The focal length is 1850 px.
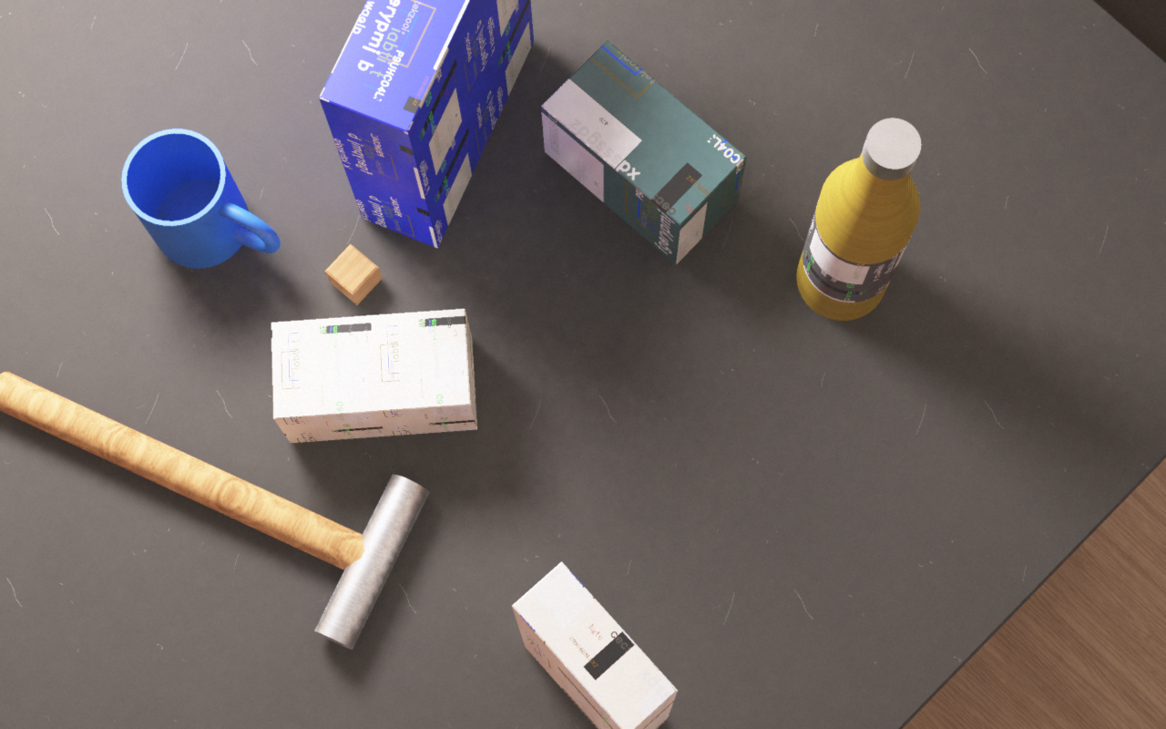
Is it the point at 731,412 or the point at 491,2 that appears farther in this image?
the point at 731,412

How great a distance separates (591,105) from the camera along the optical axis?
3.887 feet

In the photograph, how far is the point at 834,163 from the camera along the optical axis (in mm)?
1255

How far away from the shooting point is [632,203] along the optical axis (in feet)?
3.942

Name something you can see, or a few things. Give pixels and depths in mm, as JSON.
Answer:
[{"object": "box", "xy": [422, 103], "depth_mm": 1057}]

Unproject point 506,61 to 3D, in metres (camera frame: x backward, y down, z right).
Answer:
(-1.225, -0.201, -0.050)

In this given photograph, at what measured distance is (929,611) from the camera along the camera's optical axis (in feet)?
3.844

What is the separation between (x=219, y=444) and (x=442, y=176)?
0.229 meters

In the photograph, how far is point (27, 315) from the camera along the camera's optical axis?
4.042 feet

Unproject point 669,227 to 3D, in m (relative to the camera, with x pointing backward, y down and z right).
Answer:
(-1.183, -0.088, 0.055)

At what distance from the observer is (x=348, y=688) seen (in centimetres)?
116.2

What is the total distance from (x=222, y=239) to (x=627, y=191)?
0.267 metres

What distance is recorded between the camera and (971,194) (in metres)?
1.248

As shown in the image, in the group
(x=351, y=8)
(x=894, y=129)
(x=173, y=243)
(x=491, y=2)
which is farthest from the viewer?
(x=351, y=8)

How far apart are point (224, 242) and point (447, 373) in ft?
0.611

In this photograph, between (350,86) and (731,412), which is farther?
(731,412)

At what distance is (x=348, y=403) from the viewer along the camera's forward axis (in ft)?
3.760

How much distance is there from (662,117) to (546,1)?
0.538ft
